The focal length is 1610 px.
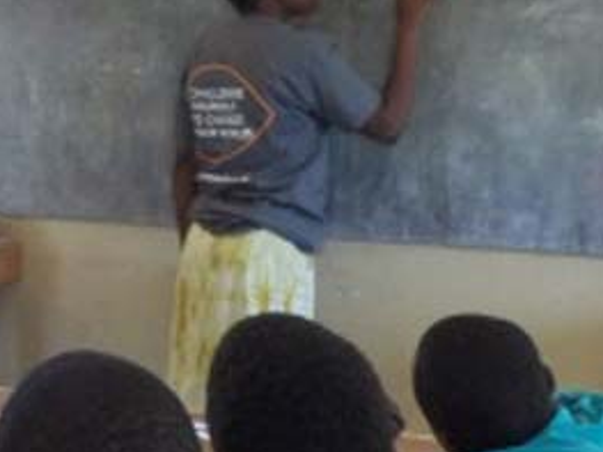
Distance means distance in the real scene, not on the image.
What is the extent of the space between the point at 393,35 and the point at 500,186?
1.47ft

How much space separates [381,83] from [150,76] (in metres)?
0.66

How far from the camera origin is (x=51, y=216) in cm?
452

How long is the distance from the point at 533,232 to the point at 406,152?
36cm

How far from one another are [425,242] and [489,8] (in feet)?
1.95

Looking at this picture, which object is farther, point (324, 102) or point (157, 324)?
point (157, 324)

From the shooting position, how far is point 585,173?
13.0 ft

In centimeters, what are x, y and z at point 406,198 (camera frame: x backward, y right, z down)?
(-410, 26, -7)

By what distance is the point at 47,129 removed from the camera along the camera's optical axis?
175 inches

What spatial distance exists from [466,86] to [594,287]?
0.57 m

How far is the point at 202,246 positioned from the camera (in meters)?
3.88

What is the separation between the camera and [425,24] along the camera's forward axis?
3.99 metres

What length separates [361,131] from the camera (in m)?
3.91

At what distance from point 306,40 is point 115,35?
768 mm

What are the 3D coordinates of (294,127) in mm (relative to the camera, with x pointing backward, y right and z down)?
(-3790, -18, -228)

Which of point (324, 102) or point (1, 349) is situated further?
point (1, 349)

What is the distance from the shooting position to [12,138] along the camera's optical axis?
450 cm

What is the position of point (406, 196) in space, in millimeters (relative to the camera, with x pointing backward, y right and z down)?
(-4097, 257, -73)

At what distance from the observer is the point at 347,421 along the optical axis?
1450mm

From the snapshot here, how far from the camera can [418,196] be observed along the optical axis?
4087 mm
